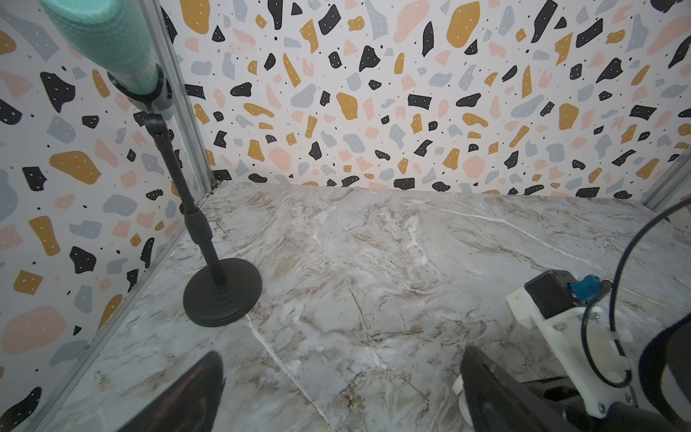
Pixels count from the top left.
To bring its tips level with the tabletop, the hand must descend 233 mm.
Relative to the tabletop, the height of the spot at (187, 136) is 114 mm.
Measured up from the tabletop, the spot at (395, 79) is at 234 mm.
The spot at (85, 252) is 61 mm above the tabletop.
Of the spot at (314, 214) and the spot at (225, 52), the spot at (314, 214) is lower.
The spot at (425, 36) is 305 mm above the tabletop.
